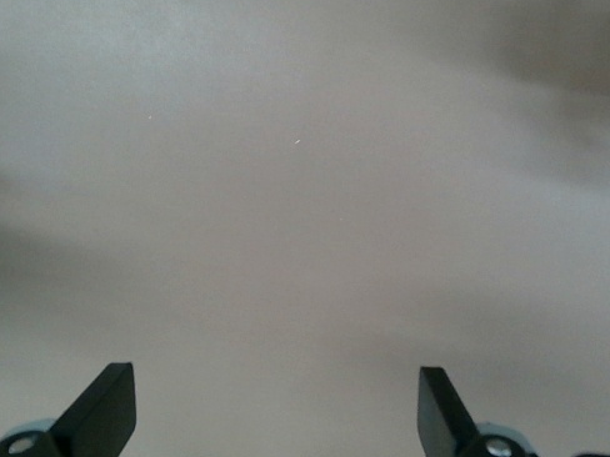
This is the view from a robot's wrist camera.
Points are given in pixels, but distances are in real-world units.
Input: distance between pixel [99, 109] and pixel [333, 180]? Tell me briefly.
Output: The estimated distance from pixel [333, 180] to pixel [99, 109] is 28.4 cm.
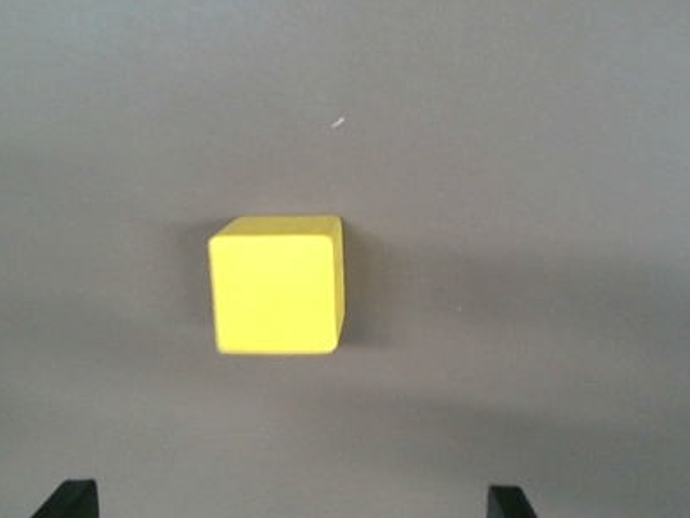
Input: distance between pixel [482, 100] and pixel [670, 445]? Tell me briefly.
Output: The estimated distance from pixel [670, 445] to pixel [482, 100] is 19.1 cm.
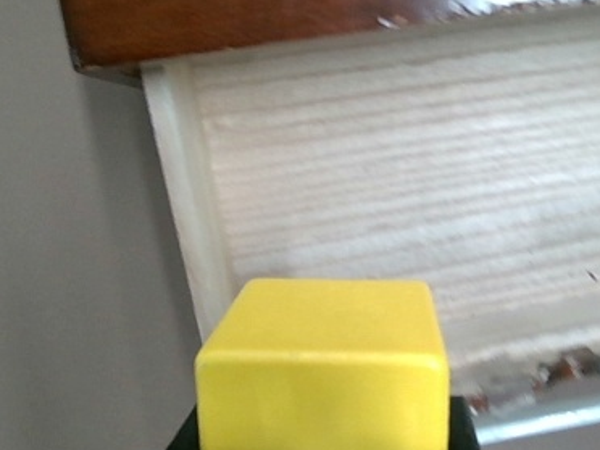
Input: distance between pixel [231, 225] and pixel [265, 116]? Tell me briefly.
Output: The estimated distance from pixel [265, 116] to pixel [231, 225] is 5.6 cm.
